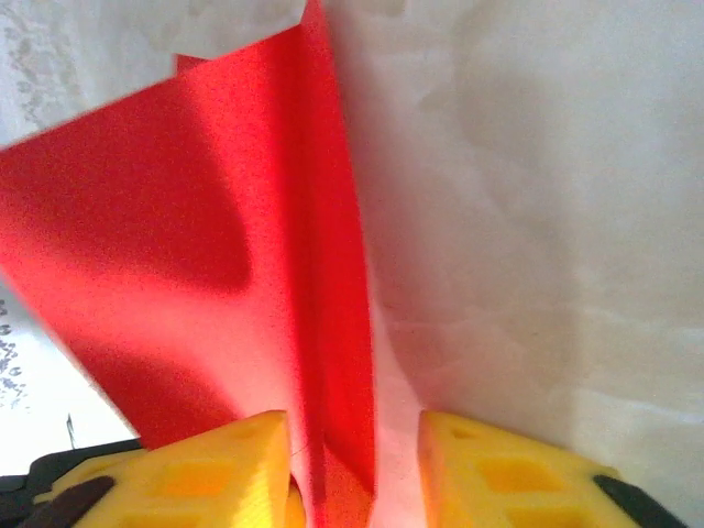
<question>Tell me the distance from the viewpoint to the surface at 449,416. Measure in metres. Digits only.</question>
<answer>0.08</answer>
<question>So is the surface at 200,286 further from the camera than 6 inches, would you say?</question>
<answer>no</answer>
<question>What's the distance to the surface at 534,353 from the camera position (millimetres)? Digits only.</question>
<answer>75</answer>
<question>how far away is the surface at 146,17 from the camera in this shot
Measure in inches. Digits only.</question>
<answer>6</answer>
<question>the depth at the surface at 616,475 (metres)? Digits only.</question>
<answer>0.07</answer>
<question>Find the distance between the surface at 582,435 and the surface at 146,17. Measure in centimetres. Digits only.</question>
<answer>18</answer>
